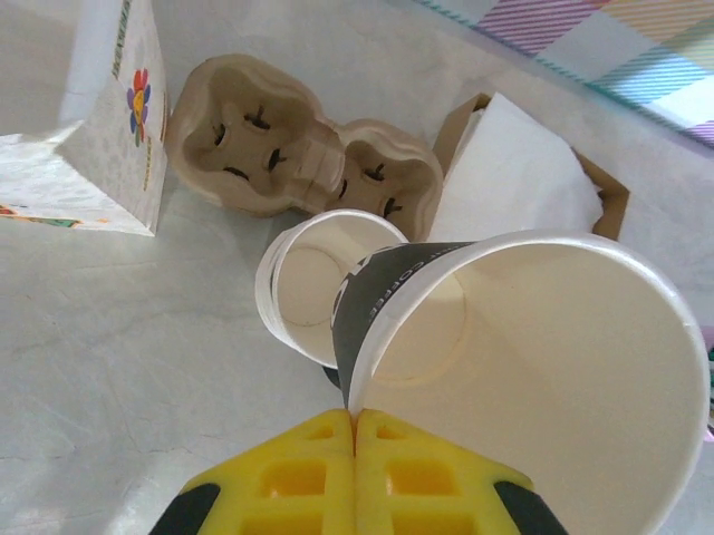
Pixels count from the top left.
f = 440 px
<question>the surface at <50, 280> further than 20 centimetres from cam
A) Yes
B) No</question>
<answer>A)</answer>
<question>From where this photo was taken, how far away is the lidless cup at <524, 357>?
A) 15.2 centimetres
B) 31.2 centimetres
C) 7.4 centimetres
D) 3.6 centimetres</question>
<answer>A)</answer>
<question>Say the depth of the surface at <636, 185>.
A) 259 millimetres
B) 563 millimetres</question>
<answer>B)</answer>
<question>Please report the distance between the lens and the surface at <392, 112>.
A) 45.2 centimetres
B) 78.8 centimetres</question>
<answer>A)</answer>
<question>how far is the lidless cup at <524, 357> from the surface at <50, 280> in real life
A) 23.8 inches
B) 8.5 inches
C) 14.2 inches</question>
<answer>C)</answer>
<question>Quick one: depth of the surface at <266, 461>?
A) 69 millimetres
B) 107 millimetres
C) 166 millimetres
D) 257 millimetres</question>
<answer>A)</answer>
